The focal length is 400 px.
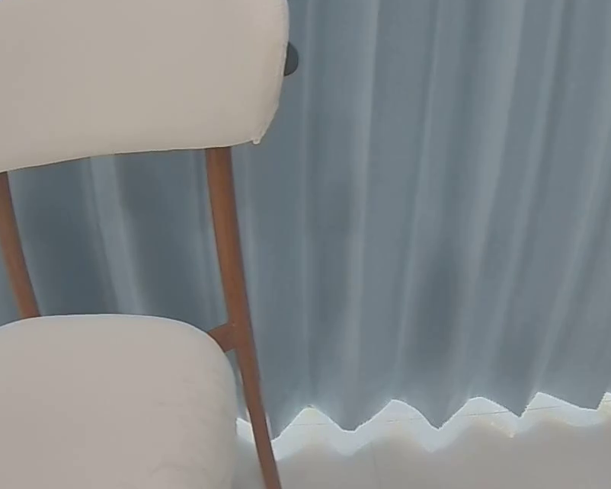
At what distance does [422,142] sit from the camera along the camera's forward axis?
0.671 meters

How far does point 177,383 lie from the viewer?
30.5 cm

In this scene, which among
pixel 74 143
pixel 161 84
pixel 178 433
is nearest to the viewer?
pixel 178 433

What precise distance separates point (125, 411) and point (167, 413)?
0.033 meters

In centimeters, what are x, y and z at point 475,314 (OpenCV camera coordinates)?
(32.5, 12.9, 70.5)

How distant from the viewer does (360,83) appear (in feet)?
1.881

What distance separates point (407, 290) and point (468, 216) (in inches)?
7.97

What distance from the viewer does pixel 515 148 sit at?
2.108 ft

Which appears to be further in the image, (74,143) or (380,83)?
(380,83)

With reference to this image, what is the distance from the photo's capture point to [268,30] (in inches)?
11.14

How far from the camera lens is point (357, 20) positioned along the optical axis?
55.0 centimetres

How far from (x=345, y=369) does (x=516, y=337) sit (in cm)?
38.9

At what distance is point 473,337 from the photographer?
0.734 meters

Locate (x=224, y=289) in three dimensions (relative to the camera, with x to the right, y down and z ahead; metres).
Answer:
(-0.098, 0.052, 0.481)

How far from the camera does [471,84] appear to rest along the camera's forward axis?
60.4 centimetres

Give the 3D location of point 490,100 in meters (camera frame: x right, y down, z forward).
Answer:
(0.276, -0.236, 0.573)

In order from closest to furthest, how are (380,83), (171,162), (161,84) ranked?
(161,84) < (380,83) < (171,162)

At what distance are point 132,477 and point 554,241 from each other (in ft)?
2.512

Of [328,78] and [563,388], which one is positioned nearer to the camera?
[328,78]

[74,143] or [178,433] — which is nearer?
[178,433]

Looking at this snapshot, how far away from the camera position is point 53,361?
1.117 ft

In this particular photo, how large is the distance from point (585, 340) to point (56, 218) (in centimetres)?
110.8

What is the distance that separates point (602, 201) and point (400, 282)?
0.469 metres
